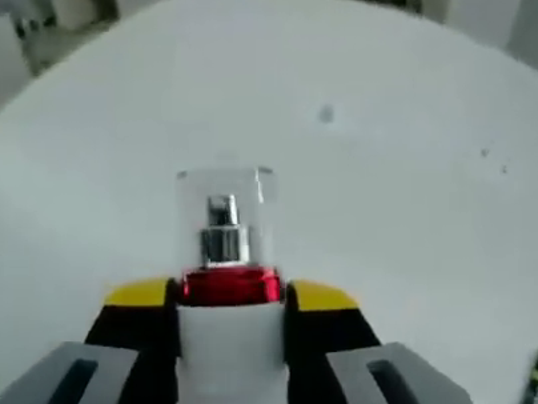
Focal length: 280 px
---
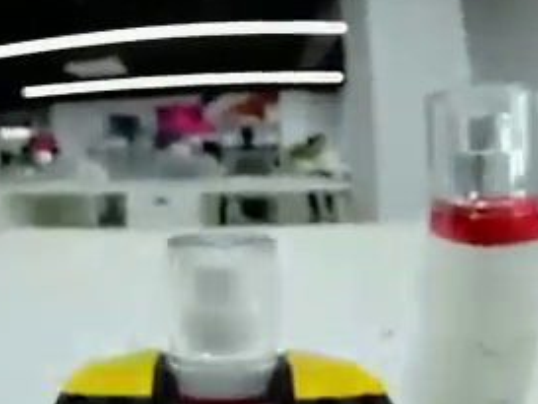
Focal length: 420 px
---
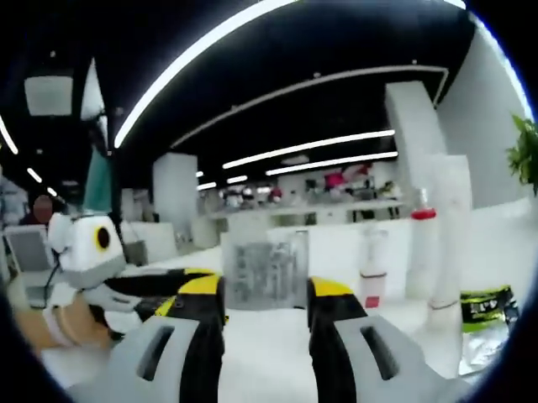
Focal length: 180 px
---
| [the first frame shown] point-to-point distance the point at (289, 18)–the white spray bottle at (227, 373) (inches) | 21.9 |
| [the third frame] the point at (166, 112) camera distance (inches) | 116.0 |
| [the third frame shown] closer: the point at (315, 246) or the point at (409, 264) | point at (409, 264) |
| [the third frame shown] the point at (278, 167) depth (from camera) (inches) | 195.4 |
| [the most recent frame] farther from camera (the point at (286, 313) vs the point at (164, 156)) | point at (164, 156) |
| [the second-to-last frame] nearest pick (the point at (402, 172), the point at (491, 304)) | point at (491, 304) |
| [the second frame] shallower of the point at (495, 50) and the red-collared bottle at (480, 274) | red-collared bottle at (480, 274) |
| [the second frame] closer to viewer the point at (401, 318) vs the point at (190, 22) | point at (401, 318) |
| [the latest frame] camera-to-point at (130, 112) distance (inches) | 81.2 |
